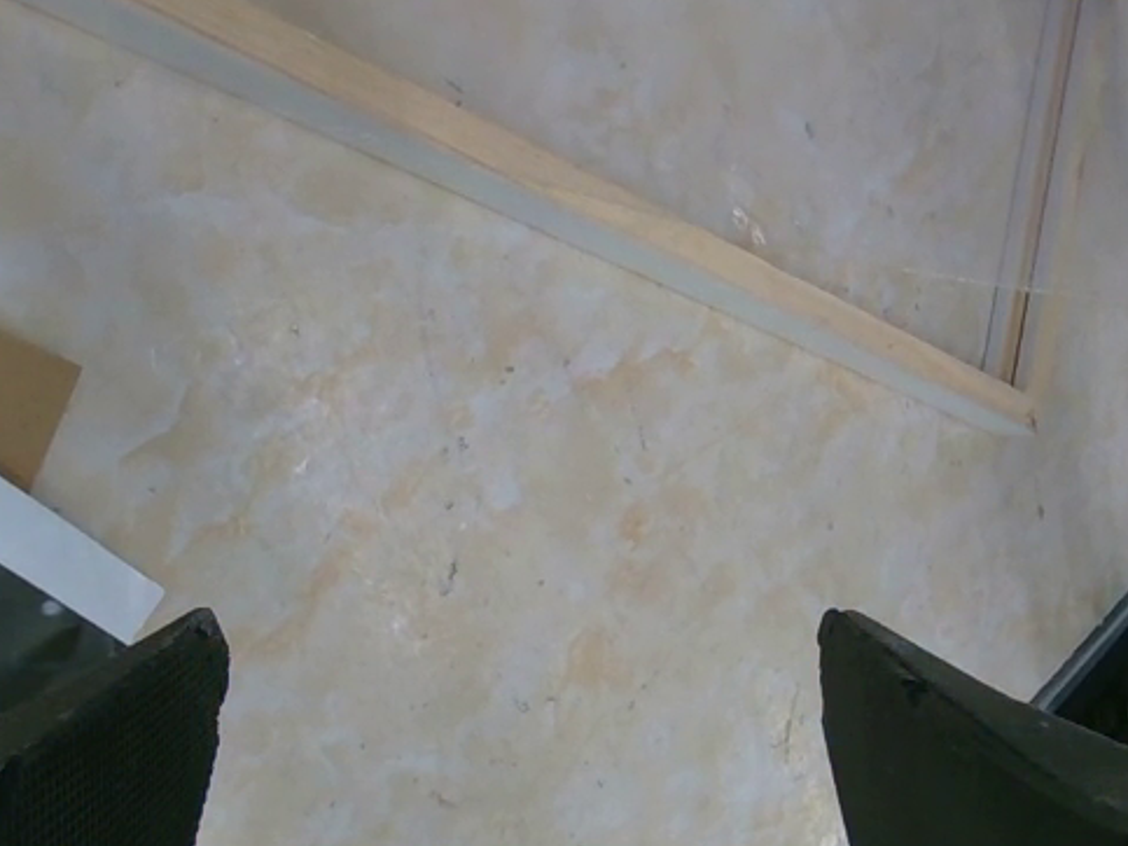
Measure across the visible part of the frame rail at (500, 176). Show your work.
Actual size ≈ 2.5 cm
Opposite edges: (487, 206), (519, 135)
Size in pixels = sqrt((519 - 487)^2 + (206 - 135)^2) = 78 px
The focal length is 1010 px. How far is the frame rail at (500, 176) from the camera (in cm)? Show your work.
Depth = focal length * actual size / size in pixels = 1010 * 2.5 / 78 = 32.4 cm
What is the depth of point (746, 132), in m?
0.36
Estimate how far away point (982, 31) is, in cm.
44.0
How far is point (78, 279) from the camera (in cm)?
24.3
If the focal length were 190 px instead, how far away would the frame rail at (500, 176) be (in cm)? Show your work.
Depth = focal length * actual size / size in pixels = 190 * 2.5 / 78 = 6.1 cm
